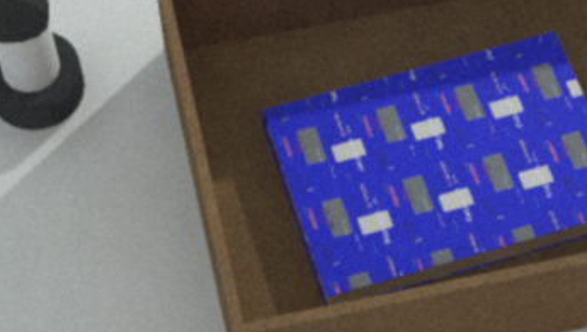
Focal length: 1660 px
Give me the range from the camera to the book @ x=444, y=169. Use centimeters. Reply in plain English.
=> The z-distance from the camera to the book @ x=444, y=169 is 122 centimeters.
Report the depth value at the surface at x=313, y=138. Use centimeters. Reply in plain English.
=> In camera coordinates, the surface at x=313, y=138 has a depth of 123 centimeters.
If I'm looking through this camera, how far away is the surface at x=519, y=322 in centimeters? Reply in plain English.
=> The surface at x=519, y=322 appears at a camera distance of 115 centimeters.
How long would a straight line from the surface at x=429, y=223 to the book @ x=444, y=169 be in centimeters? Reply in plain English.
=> The straight-line distance between the surface at x=429, y=223 and the book @ x=444, y=169 is 5 centimeters.
